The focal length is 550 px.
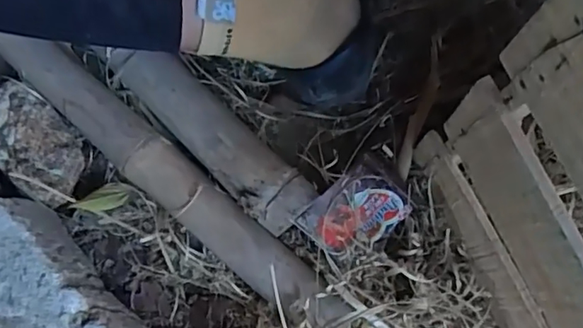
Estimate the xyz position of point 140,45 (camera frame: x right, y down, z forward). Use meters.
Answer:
(-0.125, -0.098, 0.451)

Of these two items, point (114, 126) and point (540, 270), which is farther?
point (114, 126)

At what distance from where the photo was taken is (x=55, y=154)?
1.585 feet

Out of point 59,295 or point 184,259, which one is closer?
point 59,295

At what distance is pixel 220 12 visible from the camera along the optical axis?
0.428 m

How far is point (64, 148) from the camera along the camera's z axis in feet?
1.606

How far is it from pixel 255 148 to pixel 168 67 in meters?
0.107

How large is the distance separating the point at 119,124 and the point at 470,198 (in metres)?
0.301

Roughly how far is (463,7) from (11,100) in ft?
1.436

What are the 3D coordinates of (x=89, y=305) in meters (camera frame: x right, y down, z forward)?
(-0.148, 0.104, 0.401)

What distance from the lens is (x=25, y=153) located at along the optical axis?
18.84 inches

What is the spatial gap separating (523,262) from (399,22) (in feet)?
0.950

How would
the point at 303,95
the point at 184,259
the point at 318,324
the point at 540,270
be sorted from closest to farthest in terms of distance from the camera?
the point at 540,270
the point at 318,324
the point at 184,259
the point at 303,95

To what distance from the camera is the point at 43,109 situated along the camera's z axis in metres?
0.490

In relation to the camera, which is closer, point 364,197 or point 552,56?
point 552,56

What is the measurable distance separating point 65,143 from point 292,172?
0.207 meters

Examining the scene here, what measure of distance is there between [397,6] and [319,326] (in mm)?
326

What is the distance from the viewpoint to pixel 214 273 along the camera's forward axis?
48.7 cm

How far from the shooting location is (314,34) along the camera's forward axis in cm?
45.9

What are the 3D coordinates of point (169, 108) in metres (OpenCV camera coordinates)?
(-0.107, -0.049, 0.479)

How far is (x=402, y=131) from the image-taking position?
512 mm

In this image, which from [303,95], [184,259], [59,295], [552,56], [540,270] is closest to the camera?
[552,56]

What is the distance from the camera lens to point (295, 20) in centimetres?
45.2
